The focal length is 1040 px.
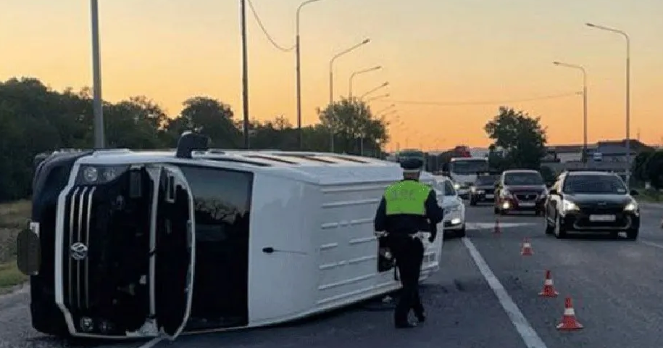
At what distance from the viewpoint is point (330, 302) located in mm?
10995

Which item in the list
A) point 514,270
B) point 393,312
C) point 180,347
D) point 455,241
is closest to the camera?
point 180,347

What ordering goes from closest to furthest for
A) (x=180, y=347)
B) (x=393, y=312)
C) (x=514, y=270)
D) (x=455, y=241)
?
(x=180, y=347) < (x=393, y=312) < (x=514, y=270) < (x=455, y=241)

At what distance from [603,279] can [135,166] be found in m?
7.59

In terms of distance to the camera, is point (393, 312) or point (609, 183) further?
point (609, 183)

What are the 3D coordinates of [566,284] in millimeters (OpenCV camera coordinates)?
(3225, 1519, 14120)

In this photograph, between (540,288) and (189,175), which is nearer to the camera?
(189,175)

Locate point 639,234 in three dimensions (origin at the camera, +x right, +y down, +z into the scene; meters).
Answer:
(7.48, 1.47, 24.88)

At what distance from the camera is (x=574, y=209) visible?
2263 centimetres

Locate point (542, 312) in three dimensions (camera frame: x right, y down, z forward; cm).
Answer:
(235, 154, 1149)

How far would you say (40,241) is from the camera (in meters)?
9.96

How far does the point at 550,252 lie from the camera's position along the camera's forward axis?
19556 millimetres

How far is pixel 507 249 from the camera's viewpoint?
20722 millimetres

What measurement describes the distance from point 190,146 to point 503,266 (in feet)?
26.3

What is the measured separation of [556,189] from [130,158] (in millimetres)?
16032

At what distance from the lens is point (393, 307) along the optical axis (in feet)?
39.7

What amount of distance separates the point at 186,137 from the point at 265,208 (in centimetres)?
110

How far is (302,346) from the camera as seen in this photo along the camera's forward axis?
9.60 m

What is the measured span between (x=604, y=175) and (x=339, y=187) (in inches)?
562

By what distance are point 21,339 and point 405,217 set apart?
410 cm

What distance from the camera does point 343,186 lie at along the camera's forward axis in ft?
37.1

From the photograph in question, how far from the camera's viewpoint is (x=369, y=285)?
1196 cm

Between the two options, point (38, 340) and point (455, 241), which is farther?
point (455, 241)
